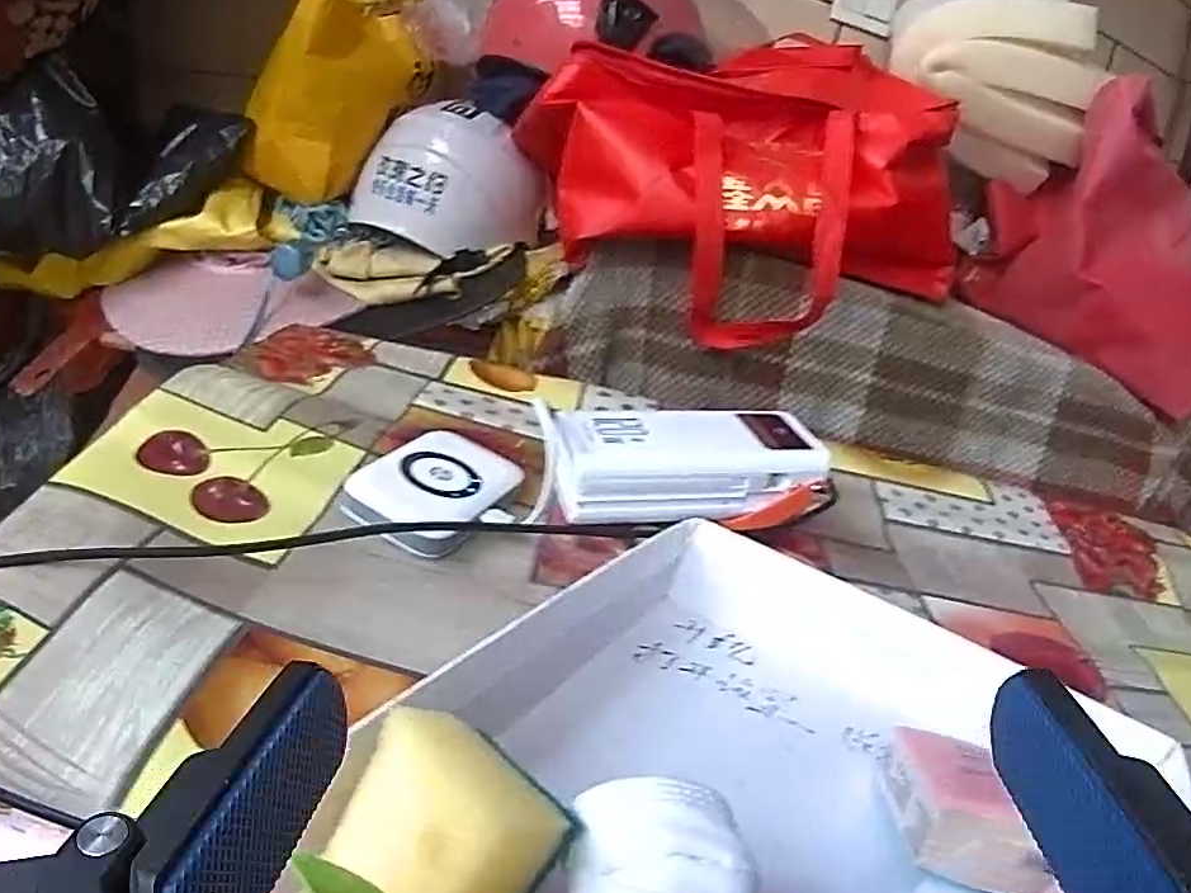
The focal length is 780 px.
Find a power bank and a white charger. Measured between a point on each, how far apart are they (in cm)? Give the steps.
Power bank: pixel (679, 464), depth ≈ 40.5 cm
White charger: pixel (431, 490), depth ≈ 35.4 cm
Difference in the image plane ≈ 11.7 cm
Depth difference = 40.5 − 35.4 = 5.1 cm
Straight-line distance = √(difference in the image plane² + depth difference²) = √(11.7² + 5.1²) = 12.8 cm
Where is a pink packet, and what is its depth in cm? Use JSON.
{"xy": [945, 794], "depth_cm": 20.9}
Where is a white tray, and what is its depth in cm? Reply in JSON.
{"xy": [552, 623], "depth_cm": 25.8}
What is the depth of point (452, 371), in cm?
53.1
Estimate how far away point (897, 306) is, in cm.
69.7
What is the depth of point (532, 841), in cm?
14.7
